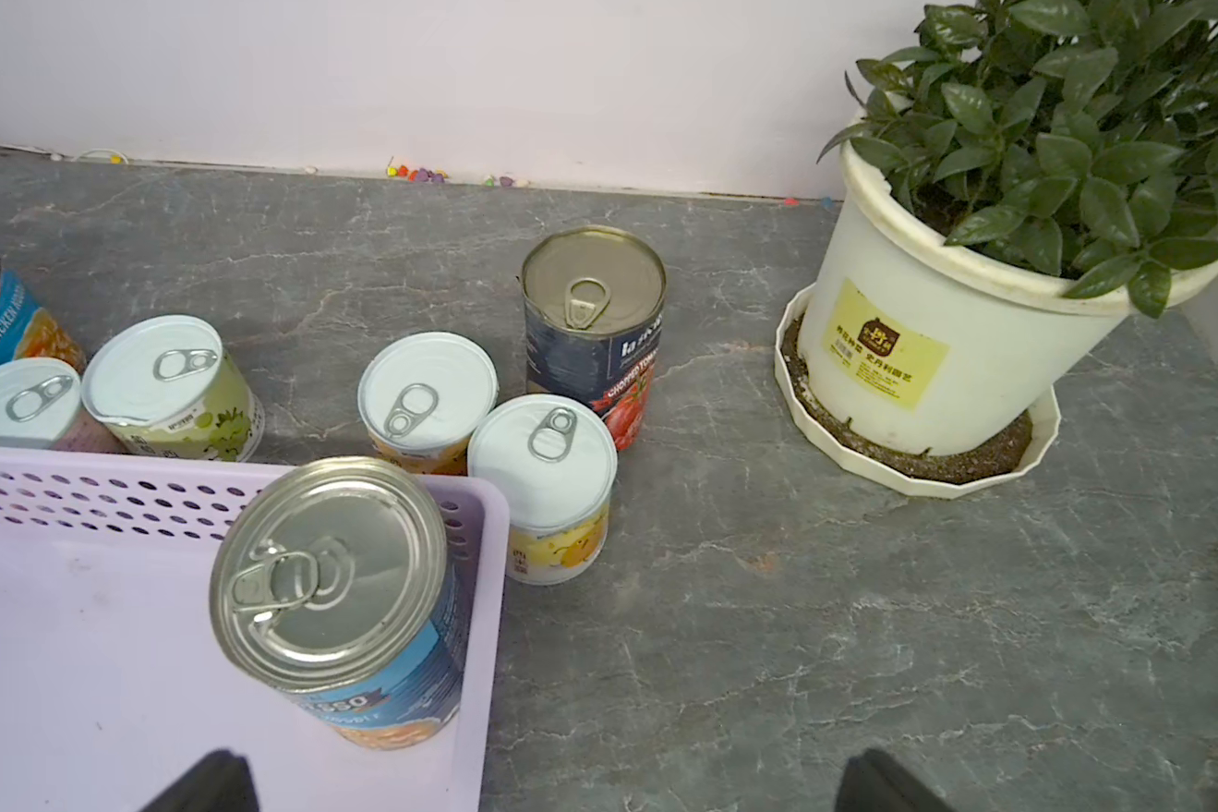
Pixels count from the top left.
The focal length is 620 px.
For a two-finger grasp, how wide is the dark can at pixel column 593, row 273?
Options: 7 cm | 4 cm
7 cm

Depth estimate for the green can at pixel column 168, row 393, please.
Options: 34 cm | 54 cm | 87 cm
34 cm

